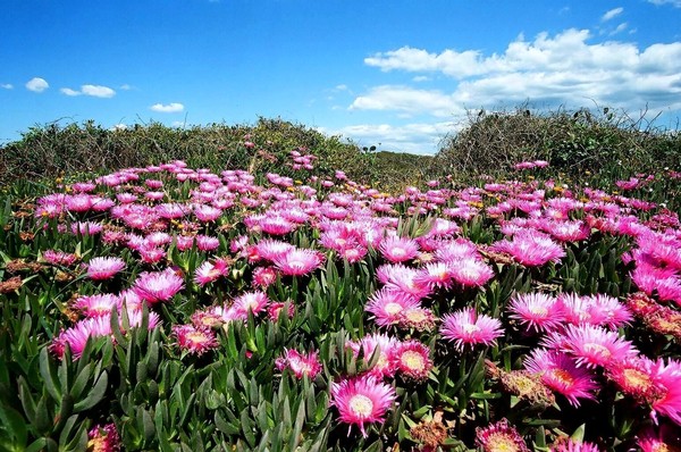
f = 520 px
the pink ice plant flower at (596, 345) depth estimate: 64.8cm
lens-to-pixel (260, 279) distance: 92.1cm
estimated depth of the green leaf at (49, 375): 58.8cm
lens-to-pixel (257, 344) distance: 75.1cm
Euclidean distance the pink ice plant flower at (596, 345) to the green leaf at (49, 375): 65.3cm
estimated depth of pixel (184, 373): 68.4cm
